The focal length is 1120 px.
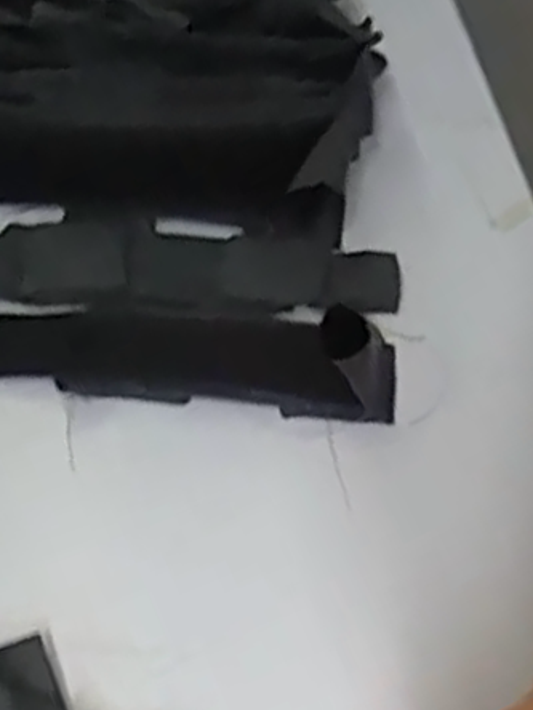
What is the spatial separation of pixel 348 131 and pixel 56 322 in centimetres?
17.4

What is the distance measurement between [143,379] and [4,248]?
4.73 inches

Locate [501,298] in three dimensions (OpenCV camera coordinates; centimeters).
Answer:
(11.8, -2.8, 56.4)

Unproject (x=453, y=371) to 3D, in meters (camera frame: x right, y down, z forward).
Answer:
(0.090, 0.008, 0.542)

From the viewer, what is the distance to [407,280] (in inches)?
22.18

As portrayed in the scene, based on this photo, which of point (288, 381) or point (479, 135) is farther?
point (479, 135)

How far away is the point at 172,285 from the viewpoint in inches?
21.85

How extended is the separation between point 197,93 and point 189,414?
157 mm

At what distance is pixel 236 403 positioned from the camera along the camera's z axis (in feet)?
1.732

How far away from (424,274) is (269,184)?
3.57 inches

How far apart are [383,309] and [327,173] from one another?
7.3 centimetres

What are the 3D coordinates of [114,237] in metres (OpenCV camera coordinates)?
(-0.079, -0.061, 0.583)

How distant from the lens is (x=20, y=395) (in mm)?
546

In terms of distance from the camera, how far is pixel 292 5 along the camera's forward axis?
0.562 metres

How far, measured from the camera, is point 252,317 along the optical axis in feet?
1.777

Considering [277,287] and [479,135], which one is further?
[479,135]

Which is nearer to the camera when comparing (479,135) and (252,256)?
(252,256)

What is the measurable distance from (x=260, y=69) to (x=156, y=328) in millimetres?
137

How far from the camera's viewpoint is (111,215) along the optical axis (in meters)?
0.589

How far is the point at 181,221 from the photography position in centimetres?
58.5

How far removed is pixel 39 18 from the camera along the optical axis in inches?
23.10
